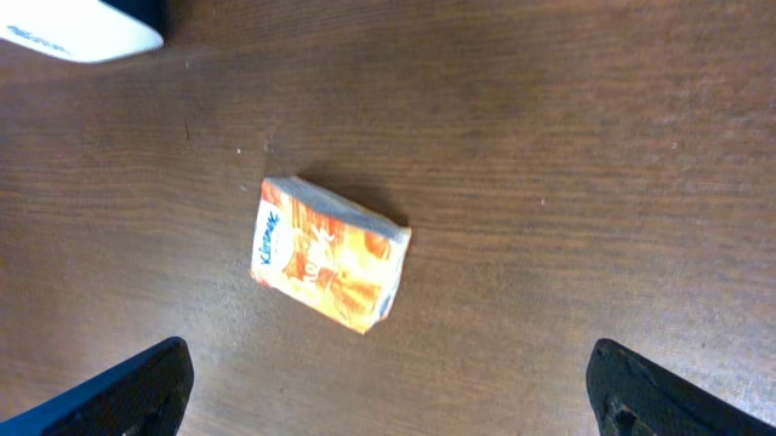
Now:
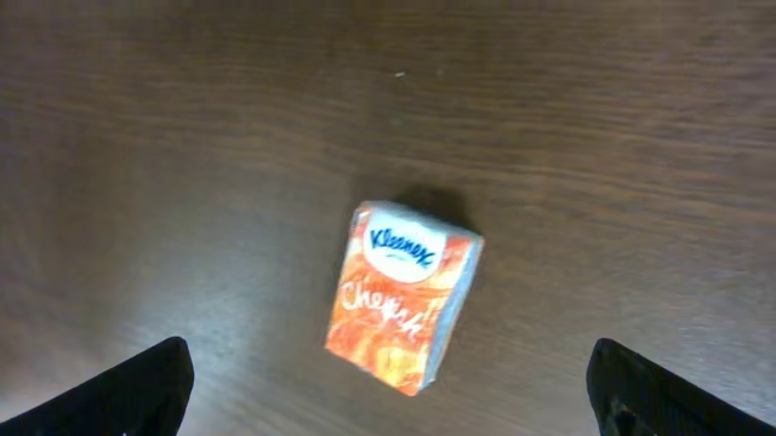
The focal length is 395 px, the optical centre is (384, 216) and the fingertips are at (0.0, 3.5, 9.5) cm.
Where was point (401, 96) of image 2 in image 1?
[243, 167]
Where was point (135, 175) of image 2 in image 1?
[63, 248]
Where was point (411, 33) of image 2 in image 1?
[240, 117]
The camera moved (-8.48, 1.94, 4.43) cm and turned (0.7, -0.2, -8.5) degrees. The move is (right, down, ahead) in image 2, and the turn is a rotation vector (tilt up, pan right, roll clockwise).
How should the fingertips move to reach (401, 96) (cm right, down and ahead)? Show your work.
In image 1: (243, 167)
Lens distortion: small
With the camera's turn undone = (243, 167) rotated by (-0.7, 0.2, 8.5) degrees = (253, 152)
Parallax in x = 253 - 401 = -148 px
Pixels from centre = 253 - 384 = -131 px
Depth = (focal length * move right - pixels from centre * move ahead) / parallax = (395 * (-8.48) - (-131) * 4.43) / (-148) = (-3349.6 - (-580.33)) / (-148) = -2769.27 / (-148) = 18.7 cm
Right of the camera = (x - centre x) * depth / focal length = (401 - 384) * 18.7 / 395 = 0.8 cm
Down from the camera = (y - centre y) * depth / focal length = (96 - 216) * 18.7 / 395 = -5.7 cm
From the fingertips = (right, down, depth) - fingertips = (0.8, -5.7, 18.7) - (0.0, 3.5, 9.5) = (0.8, -9.2, 9.2) cm
Would closing now pinch that exact spot? no
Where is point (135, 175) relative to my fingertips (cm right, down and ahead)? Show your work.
In image 1: (63, 248)
Lens distortion: small
With the camera's turn undone = (63, 248) rotated by (-0.7, 0.2, 8.5) degrees = (64, 205)
Parallax in x = 64 - 135 = -71 px
Pixels from centre = 64 - 384 = -320 px
Depth = (focal length * move right - pixels from centre * move ahead) / parallax = (395 * (-8.48) - (-320) * 4.43) / (-71) = (-3349.6 - (-1417.6)) / (-71) = -1932 / (-71) = 27.2 cm
Right of the camera ~ -17.4 cm
Down from the camera ~ -2.9 cm
From the fingertips = (right, down, depth) - fingertips = (-17.4, -2.9, 27.2) - (0.0, 3.5, 9.5) = (-17.4, -6.4, 17.7) cm
Would closing now pinch that exact spot? no
